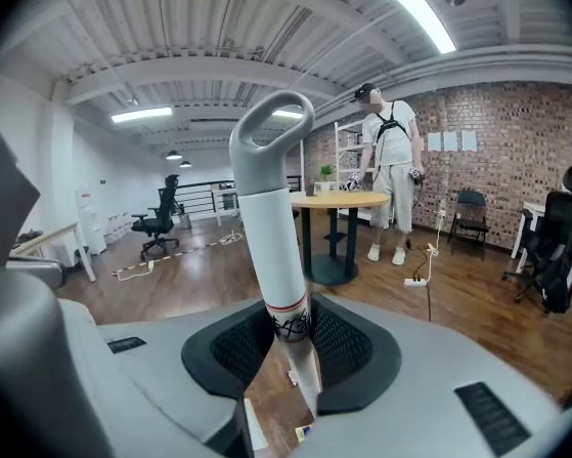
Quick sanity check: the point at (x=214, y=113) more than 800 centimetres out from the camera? Nope.
